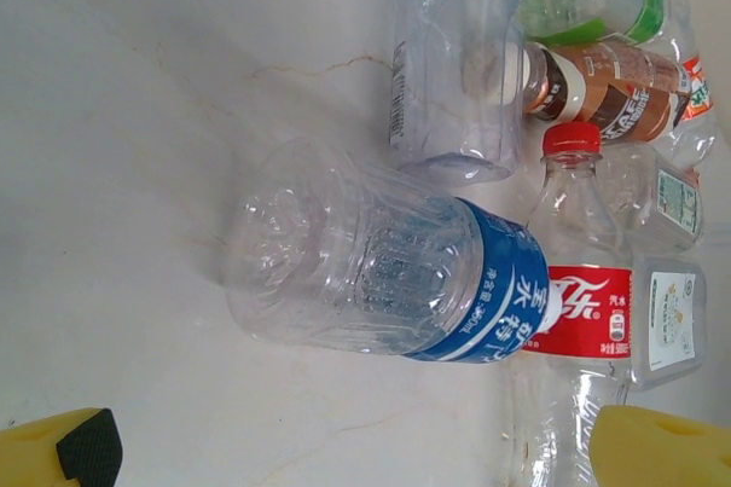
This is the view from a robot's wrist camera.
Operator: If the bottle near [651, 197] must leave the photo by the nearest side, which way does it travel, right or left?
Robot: right
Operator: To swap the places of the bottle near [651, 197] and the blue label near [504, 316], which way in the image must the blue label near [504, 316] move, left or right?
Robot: right
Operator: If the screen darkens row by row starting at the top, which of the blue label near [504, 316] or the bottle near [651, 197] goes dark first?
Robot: the bottle
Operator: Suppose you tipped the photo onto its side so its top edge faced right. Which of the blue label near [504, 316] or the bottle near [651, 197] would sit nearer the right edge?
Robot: the bottle
